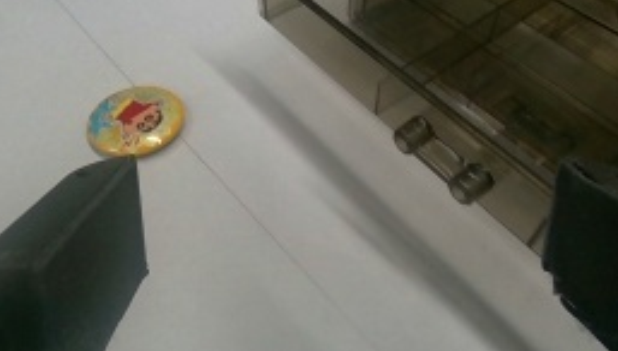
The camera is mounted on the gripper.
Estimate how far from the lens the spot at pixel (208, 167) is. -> 0.226 m.
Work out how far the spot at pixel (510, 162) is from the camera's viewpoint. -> 0.153 m.
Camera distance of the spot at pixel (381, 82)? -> 0.184 m.
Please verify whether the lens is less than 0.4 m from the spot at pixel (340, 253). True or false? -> True.
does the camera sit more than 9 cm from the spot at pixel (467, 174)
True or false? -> True.
